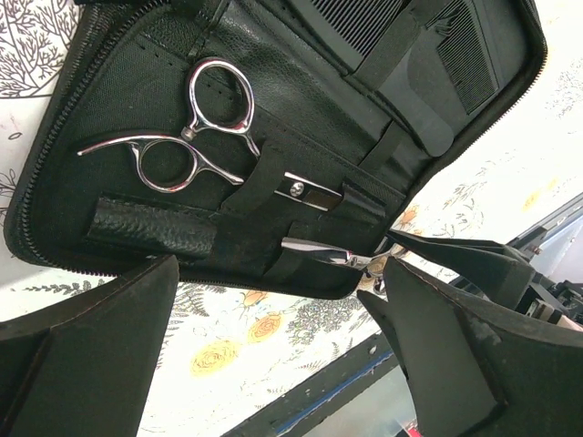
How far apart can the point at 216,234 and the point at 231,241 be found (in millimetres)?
12

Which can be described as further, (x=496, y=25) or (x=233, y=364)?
(x=233, y=364)

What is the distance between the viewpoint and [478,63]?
0.196m

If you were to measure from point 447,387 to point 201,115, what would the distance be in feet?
0.383

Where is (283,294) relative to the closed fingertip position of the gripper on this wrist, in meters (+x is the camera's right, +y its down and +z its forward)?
(0.001, 0.032, 0.099)

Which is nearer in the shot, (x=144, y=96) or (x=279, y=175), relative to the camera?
(x=144, y=96)

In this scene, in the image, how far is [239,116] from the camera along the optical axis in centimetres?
14.4

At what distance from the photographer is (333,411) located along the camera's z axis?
438mm

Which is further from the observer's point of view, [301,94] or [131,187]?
[301,94]

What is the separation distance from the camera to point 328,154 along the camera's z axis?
7.42 inches

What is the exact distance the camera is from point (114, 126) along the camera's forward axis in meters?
0.123

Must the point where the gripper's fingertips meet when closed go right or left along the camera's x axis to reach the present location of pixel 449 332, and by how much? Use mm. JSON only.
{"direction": "right", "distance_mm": 45}

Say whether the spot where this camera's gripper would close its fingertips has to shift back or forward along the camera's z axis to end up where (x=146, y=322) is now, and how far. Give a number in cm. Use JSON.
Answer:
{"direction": "back", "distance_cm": 3.2}

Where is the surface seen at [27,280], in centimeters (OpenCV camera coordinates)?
(-10.5, 2.4, 14.4)

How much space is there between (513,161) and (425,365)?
0.308 meters

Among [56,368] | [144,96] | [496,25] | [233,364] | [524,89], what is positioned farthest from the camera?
[233,364]

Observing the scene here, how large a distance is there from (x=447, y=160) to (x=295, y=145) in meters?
0.126

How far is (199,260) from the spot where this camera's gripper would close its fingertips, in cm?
4.6

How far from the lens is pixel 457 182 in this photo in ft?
0.983

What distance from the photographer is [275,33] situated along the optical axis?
13.6cm

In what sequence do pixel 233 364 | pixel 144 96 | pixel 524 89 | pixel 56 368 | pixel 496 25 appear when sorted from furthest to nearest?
pixel 233 364, pixel 524 89, pixel 496 25, pixel 144 96, pixel 56 368

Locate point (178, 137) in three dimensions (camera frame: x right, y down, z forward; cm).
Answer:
(-3.9, -3.1, 13.3)

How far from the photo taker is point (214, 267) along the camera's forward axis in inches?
7.26

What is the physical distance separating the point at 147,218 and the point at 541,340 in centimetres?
13.3

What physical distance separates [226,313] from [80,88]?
0.515 feet

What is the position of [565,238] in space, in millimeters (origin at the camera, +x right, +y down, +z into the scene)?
(502, 31, 630)

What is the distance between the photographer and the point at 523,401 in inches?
2.57
